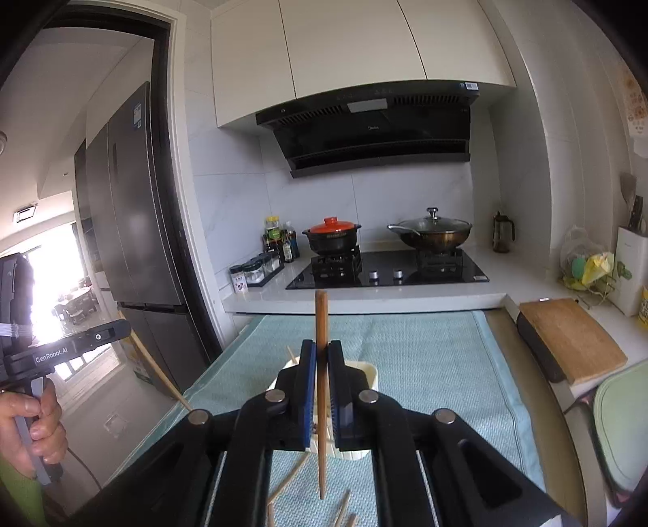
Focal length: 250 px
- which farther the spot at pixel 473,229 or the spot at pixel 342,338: the spot at pixel 473,229
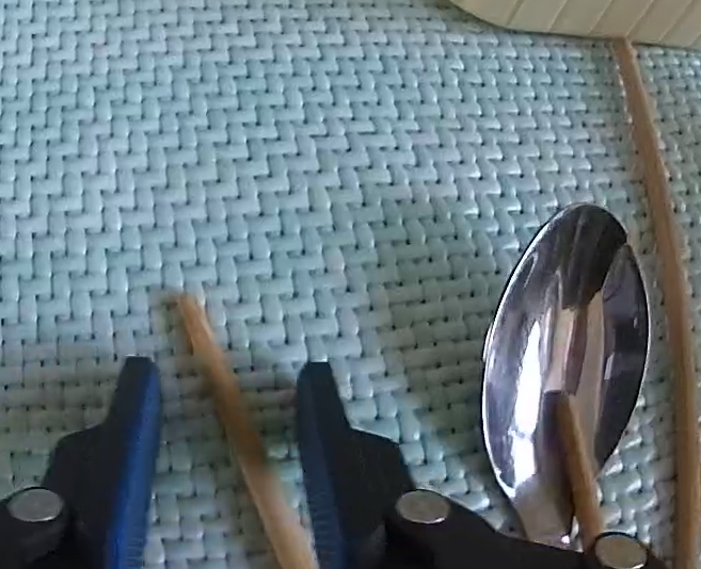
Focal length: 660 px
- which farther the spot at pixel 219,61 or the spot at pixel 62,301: the spot at pixel 219,61
